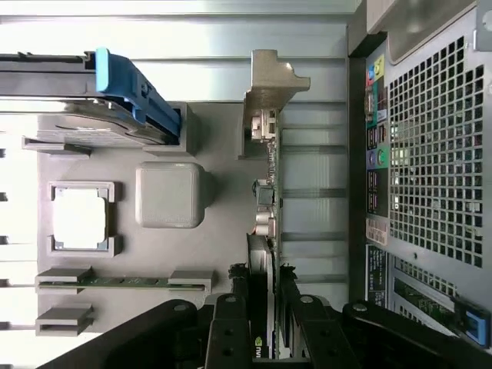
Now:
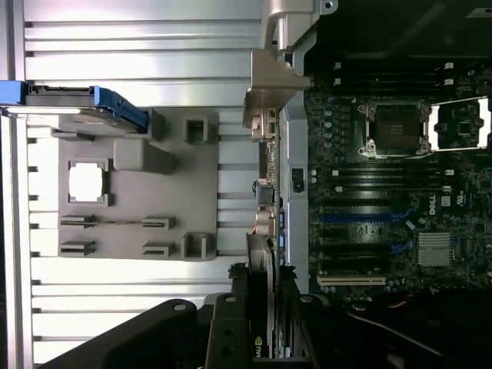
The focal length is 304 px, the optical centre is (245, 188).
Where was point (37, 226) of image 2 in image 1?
[5, 283]
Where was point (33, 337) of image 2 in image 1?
out of view
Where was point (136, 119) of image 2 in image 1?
[166, 122]
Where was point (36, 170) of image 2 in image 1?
[4, 198]
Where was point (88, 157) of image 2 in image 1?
[83, 180]
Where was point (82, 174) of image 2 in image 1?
[74, 207]
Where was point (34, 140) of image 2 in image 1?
[2, 152]
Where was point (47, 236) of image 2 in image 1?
[21, 298]
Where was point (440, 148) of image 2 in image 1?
out of view
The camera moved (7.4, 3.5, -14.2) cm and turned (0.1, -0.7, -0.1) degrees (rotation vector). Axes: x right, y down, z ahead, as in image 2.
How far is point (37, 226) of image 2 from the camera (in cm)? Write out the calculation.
Same point in image 1: (5, 283)
Lens distortion: small
With the camera's turn undone = (5, 283) rotated by (-0.1, 0.7, 0.1) degrees = (11, 282)
Parallax in y = 282 - 226 = 56 px
Pixels from centre = 282 - 188 = 94 px
Depth = (focal length * move down - pixels from centre * move ahead) / parallax = (304 * 3.5 - 94 * (-14.2)) / 56 = (1064 - (-1334.8)) / 56 = 2398.8 / 56 = 42.8 cm
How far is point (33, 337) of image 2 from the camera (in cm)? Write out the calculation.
Same point in image 1: out of view, so can't triangulate
Depth ~ 43.2 cm
